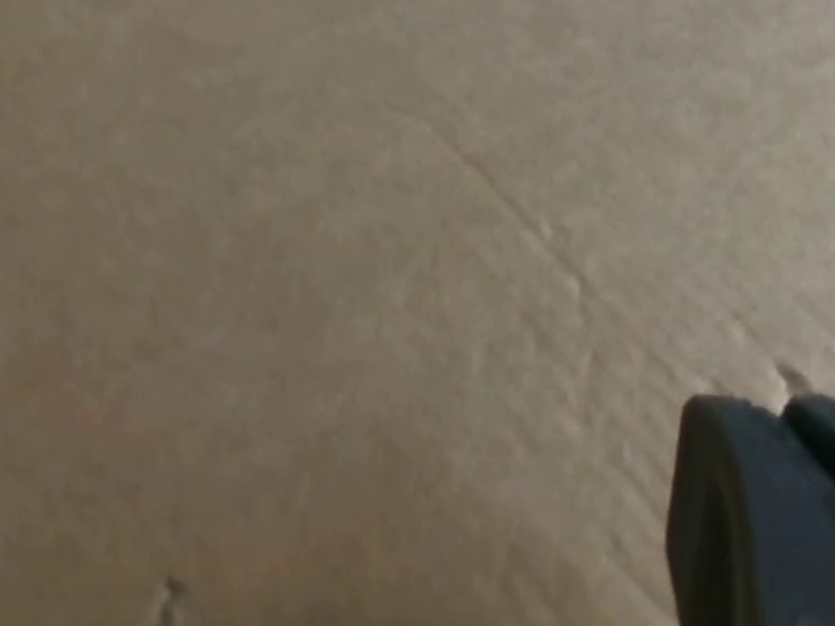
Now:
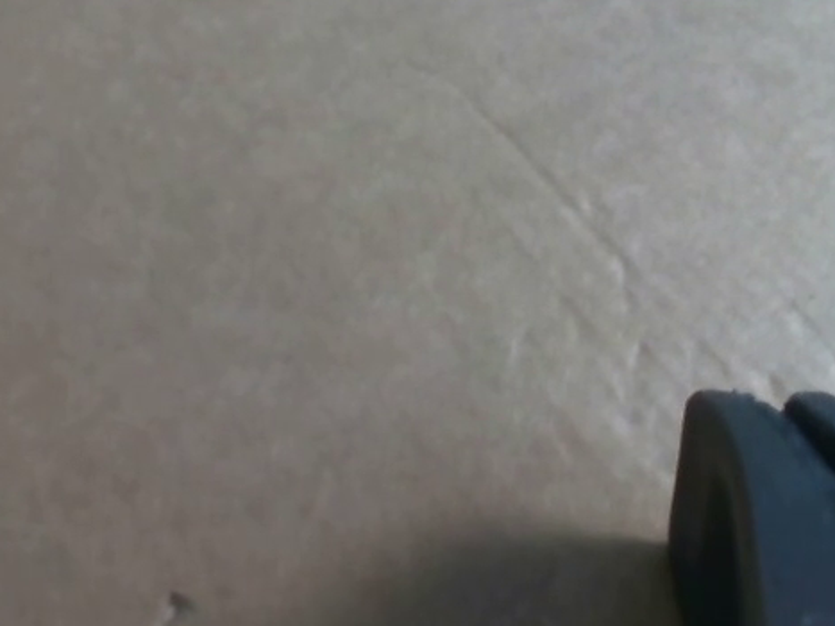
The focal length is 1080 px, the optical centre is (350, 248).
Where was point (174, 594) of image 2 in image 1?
[170, 579]
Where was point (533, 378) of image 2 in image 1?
[494, 386]
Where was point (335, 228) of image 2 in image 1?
[316, 255]
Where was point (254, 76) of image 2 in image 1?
[245, 121]
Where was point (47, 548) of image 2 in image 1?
[60, 540]
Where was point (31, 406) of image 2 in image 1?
[46, 419]
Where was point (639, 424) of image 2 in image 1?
[589, 425]
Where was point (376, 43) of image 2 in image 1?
[356, 88]
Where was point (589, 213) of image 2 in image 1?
[549, 237]
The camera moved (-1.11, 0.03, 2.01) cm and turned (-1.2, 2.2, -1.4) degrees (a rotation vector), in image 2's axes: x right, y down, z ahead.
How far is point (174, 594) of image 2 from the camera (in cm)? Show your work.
Same point in image 1: (170, 579)
Lens distortion: small
Corrected for the turn = (170, 579) rotated by (1.2, -2.2, 1.4) degrees = (121, 552)
Shift in x = 121 - 174 = -53 px
Pixels from centre = 121 - 350 = -229 px
Depth = (focal length * move right - pixels from centre * move ahead) / shift = (1080 * (-1.11) - (-229) * 2.01) / (-53) = (-1198.8 - (-460.29)) / (-53) = -738.51 / (-53) = 13.9 cm
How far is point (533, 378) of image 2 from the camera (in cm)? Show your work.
Same point in image 1: (494, 386)
Lens distortion: small
Corrected for the turn = (494, 386) rotated by (1.2, -2.2, 1.4) degrees = (449, 365)
Shift in x = 449 - 533 = -84 px
Pixels from centre = 449 - 350 = 99 px
Depth = (focal length * move right - pixels from centre * move ahead) / shift = (1080 * (-1.11) - 99 * 2.01) / (-84) = (-1198.8 - 198.99) / (-84) = -1397.79 / (-84) = 16.6 cm
